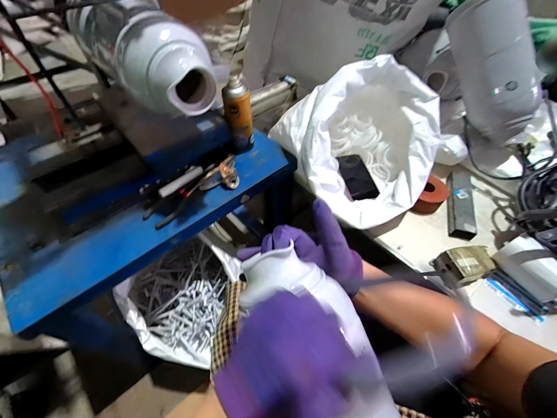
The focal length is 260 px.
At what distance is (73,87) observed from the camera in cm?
202.0

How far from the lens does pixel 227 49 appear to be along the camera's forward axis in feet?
8.014

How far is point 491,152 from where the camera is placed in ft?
2.482

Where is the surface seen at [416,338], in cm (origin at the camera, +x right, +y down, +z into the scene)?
(19.0, 17.8, 35.5)

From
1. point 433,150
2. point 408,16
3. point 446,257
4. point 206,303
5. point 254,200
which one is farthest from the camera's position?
point 254,200

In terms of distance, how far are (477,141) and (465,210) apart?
28.7 centimetres

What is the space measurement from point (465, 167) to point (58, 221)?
1.011 m

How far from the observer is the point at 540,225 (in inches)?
21.14

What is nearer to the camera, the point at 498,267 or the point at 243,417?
the point at 243,417

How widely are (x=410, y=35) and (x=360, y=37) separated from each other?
0.703 feet

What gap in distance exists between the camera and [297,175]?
71.8 cm

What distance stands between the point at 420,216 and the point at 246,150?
0.477m

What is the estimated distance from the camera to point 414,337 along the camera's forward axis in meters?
0.357

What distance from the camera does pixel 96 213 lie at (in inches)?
21.90

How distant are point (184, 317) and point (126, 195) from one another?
36.6 cm

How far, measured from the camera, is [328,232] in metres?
0.333

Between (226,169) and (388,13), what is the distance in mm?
653

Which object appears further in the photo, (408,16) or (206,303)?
(408,16)

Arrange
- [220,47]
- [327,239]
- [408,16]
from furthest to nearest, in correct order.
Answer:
[220,47], [408,16], [327,239]

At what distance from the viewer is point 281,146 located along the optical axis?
0.712 meters

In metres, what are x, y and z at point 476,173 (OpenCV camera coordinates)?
(0.542, -0.097, 0.707)

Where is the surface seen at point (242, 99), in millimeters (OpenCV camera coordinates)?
(-83, -253, 601)

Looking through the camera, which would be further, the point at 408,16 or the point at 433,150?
the point at 408,16
